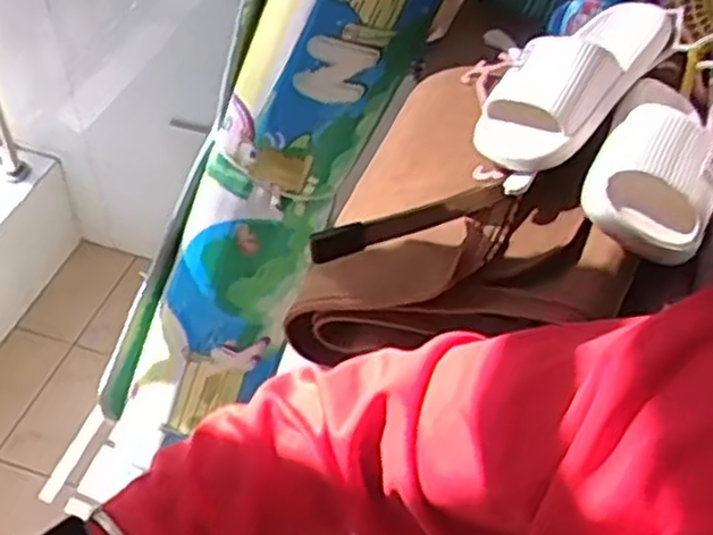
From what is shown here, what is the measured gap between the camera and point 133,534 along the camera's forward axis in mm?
378

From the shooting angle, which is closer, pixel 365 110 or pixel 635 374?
pixel 635 374

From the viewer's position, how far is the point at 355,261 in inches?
29.85

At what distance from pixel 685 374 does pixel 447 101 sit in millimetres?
689

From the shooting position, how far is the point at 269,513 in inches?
15.24

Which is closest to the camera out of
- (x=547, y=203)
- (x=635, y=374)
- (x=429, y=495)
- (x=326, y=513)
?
(x=635, y=374)

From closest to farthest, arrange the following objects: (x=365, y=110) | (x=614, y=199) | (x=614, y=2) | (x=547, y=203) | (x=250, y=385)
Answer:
(x=614, y=199)
(x=547, y=203)
(x=614, y=2)
(x=365, y=110)
(x=250, y=385)

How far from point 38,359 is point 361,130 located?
96.7 centimetres

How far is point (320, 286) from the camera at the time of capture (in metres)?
0.765

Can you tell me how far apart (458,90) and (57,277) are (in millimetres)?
1160

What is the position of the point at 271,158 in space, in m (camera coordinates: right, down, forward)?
(-0.107, -0.138, 1.062)

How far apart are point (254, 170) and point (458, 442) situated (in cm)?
79.2

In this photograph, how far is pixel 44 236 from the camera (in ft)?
5.791

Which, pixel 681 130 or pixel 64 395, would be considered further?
pixel 64 395

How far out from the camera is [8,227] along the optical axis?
1.721 meters

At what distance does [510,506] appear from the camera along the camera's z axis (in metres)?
0.320

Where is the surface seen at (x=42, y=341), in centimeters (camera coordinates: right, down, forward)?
(-65.0, 15.3, 172.8)

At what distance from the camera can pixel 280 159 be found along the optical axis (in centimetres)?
106.0

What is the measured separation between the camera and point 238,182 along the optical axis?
3.648ft

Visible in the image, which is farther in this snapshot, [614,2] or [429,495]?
[614,2]

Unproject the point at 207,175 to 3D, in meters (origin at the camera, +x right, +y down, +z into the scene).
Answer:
(-0.199, -0.123, 1.115)

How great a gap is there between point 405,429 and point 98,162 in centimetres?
148.8

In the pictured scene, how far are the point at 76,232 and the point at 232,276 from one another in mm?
752
